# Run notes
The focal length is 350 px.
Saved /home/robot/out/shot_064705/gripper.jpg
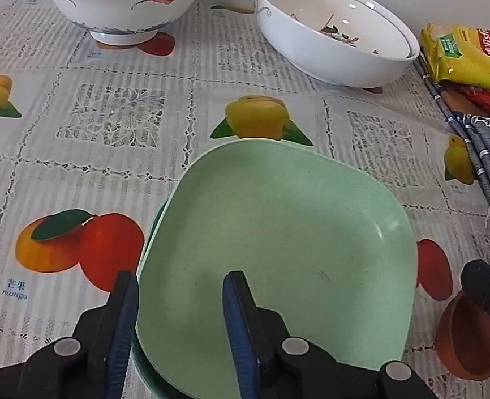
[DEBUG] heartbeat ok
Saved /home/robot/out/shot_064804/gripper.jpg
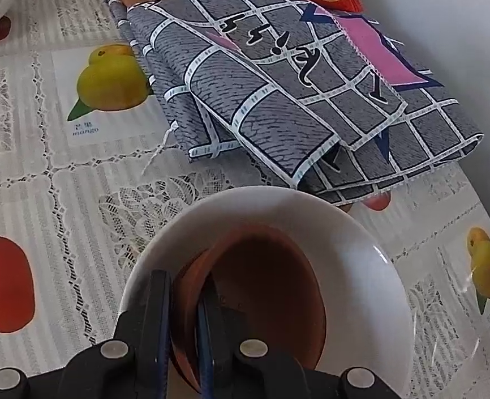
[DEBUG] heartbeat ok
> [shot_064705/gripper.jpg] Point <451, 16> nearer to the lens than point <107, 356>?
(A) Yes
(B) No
B
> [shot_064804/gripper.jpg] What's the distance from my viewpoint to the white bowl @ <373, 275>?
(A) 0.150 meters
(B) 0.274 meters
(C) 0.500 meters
A
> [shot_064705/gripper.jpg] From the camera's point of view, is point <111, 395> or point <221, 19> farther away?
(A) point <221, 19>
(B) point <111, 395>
A
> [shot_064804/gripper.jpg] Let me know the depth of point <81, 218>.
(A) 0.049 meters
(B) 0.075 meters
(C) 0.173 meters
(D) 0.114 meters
C
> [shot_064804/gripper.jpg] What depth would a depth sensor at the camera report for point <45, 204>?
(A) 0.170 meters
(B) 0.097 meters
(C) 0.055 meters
A
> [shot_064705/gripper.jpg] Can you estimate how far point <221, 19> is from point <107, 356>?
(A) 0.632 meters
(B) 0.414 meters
B
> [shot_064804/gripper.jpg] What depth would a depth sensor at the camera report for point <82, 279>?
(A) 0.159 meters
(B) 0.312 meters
A
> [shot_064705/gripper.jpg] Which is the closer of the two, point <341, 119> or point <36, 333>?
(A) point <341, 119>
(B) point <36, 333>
B
